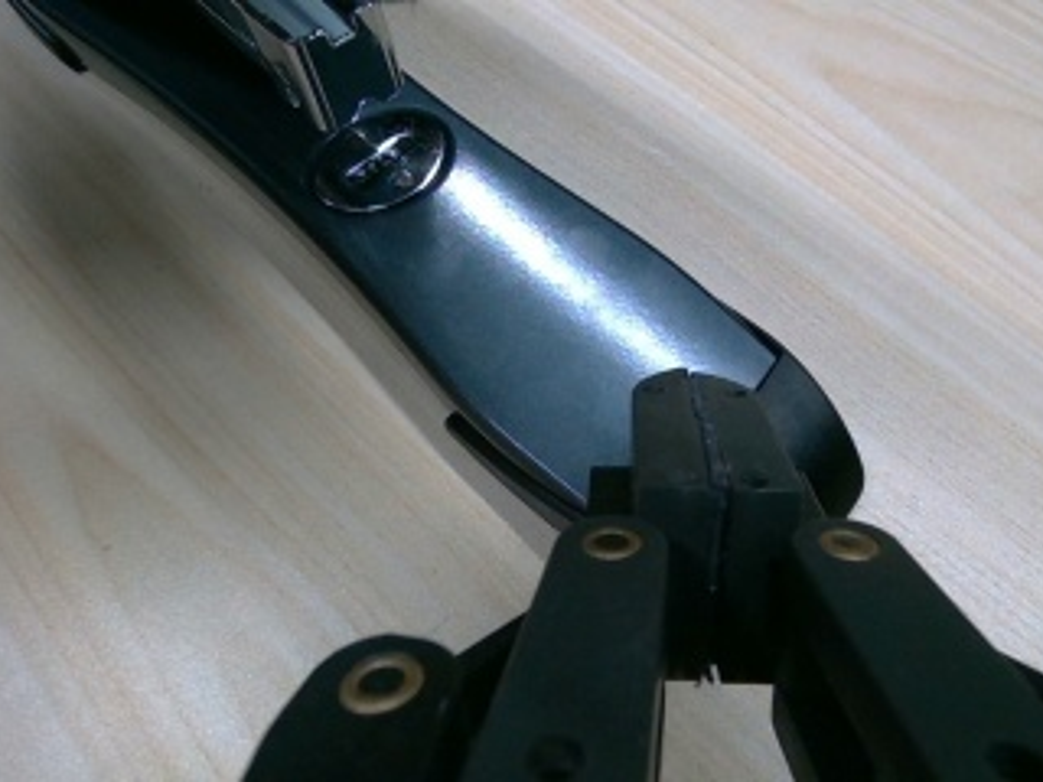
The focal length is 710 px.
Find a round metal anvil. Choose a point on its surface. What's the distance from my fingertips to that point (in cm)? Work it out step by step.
Where the fingertips would meet: at (680, 431), depth ≈ 11.2 cm
Round metal anvil: at (379, 158), depth ≈ 13.7 cm
Forward = object depth − fingertip depth = 13.7 − 11.2 = 2.5 cm
Right of the fingertips ≈ -5.6 cm
Down from the fingertips ≈ -5.1 cm
Straight-line distance = √(forward² + right² + down²) = √(2.5² + (-5.6)² + (-5.1)²) = 8.0 cm
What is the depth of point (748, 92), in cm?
17.2
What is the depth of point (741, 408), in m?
0.086
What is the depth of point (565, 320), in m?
0.124
